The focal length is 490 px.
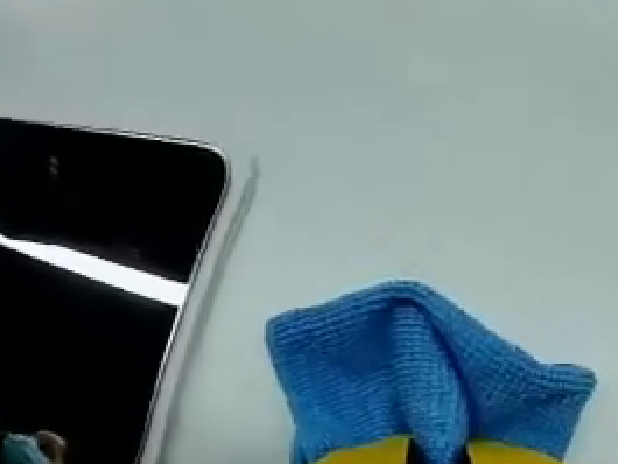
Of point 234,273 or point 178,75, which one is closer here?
point 234,273

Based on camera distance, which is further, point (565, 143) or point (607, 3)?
point (607, 3)

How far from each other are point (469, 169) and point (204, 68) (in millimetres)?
116

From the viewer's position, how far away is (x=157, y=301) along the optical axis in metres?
0.148

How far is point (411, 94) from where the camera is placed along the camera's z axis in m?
0.163

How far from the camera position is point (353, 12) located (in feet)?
0.618

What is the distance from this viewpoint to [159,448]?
0.131m

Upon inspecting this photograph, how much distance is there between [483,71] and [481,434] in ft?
0.407

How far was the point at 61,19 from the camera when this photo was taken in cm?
25.0

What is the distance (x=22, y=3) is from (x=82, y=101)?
16.6 centimetres

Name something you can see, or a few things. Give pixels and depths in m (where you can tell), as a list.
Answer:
- blue cleaning cloth (425,360): 0.103 m
- mirror (47,320)

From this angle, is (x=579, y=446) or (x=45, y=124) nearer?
(x=579, y=446)

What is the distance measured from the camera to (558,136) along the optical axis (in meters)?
0.144

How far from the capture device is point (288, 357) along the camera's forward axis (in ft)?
0.398

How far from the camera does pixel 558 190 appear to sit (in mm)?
136

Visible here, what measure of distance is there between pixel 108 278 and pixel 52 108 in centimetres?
10.9

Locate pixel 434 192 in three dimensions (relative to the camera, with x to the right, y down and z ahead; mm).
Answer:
(38, -12, 146)

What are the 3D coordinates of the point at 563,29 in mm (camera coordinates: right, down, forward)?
(97, -81, 163)
